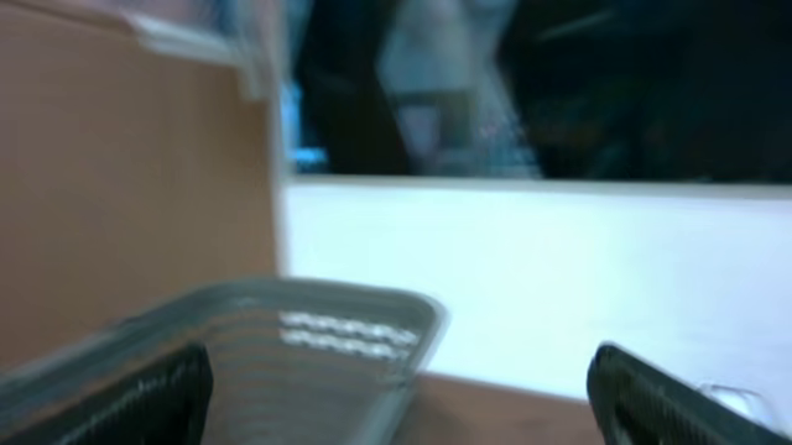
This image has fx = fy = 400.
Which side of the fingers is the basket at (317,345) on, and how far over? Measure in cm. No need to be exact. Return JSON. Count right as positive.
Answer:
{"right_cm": -9}
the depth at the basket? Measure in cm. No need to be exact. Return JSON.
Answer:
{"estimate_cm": 46}
